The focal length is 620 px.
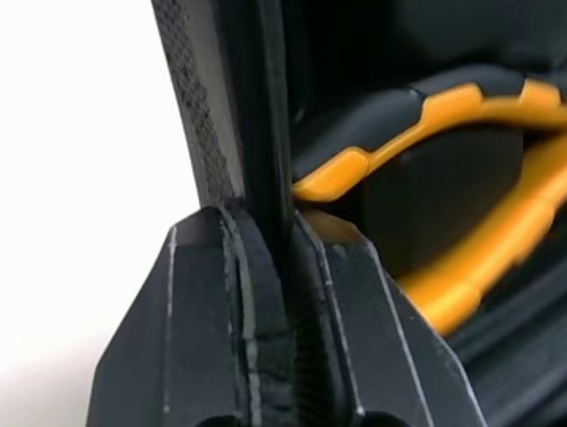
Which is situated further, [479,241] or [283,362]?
[479,241]

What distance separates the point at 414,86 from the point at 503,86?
0.019m

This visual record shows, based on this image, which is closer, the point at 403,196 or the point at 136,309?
the point at 136,309

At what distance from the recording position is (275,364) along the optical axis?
0.203ft

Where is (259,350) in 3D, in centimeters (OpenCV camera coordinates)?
(-0.2, 1.4, 6.2)

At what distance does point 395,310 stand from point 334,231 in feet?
0.051

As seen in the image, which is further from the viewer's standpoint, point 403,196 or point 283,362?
point 403,196

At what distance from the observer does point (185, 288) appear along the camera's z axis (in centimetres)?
6.8

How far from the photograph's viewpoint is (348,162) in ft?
0.295

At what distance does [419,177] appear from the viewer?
0.329ft

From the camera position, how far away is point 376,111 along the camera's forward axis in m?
0.092

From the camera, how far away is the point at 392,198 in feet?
0.325

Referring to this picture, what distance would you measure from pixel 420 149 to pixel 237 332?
0.160ft

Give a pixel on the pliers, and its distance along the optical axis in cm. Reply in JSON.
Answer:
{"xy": [518, 215], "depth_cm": 11.8}

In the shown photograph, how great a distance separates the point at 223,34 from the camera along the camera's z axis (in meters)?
0.074

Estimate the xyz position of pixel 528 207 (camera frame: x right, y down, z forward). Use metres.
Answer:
(0.046, -0.001, 0.119)

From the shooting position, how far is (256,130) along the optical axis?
7.8 cm

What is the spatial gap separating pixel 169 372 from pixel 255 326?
0.010m
